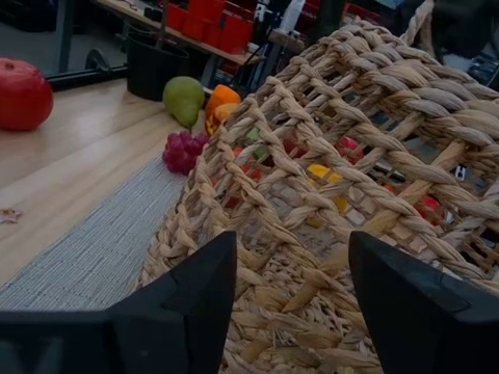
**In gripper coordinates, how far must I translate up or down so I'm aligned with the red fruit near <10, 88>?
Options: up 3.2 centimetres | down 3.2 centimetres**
up 3.2 centimetres

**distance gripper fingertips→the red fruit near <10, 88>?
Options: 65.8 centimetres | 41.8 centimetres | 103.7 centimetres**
41.8 centimetres

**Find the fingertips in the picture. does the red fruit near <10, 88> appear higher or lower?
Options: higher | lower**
higher

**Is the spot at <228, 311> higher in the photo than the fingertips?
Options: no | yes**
no

